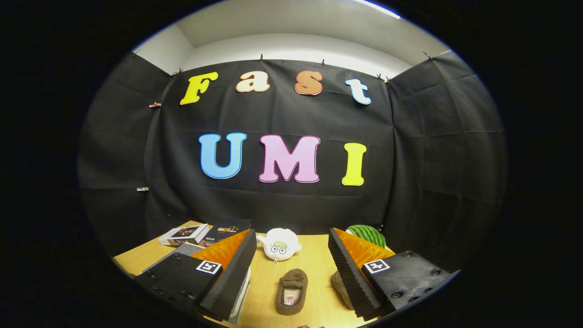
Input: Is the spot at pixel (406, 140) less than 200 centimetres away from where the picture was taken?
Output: yes
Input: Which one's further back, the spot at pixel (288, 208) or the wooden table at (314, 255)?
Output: the spot at pixel (288, 208)
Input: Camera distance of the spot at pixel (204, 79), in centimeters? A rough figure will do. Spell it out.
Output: seventy-nine centimetres
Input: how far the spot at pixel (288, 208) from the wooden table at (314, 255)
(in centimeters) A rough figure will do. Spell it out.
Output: thirty-eight centimetres
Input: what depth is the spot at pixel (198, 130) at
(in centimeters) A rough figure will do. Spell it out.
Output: eighty-one centimetres
